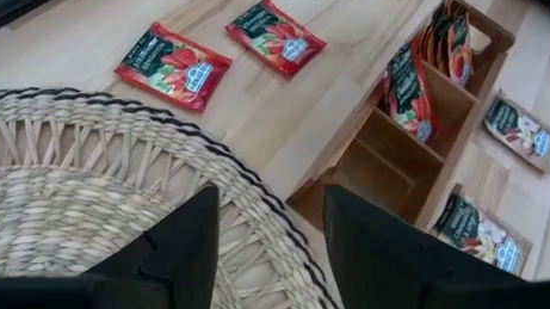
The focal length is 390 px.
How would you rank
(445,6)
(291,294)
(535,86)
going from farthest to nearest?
(535,86) > (445,6) > (291,294)

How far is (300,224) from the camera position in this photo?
279mm

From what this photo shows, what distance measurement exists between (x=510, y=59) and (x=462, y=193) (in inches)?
8.18

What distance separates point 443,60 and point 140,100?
0.252 m

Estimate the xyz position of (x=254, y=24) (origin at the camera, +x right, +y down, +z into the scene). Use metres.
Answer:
(-0.019, -0.120, 0.351)

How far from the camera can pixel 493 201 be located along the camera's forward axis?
34.9 centimetres

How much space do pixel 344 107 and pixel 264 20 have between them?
0.110 meters

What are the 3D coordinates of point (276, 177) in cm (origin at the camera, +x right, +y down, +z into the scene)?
(0.0, 1.7, 29.3)

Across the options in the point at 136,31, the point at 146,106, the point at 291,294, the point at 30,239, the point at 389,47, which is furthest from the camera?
the point at 389,47

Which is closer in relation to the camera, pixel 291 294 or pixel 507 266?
pixel 291 294

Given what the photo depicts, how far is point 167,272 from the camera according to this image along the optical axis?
60 millimetres

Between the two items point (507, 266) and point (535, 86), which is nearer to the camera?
point (507, 266)

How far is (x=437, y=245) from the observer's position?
0.074 metres

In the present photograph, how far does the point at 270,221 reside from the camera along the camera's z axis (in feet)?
0.888

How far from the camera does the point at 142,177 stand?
0.840ft

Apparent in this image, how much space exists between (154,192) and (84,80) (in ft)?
0.345

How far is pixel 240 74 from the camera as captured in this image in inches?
12.82

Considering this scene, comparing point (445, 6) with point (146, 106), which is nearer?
point (146, 106)

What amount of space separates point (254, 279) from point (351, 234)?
0.585 ft

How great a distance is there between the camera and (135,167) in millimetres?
257

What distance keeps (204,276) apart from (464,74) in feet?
1.114

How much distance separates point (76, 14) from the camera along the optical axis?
0.981ft

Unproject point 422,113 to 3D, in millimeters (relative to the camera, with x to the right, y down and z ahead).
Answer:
(118, -33, 321)
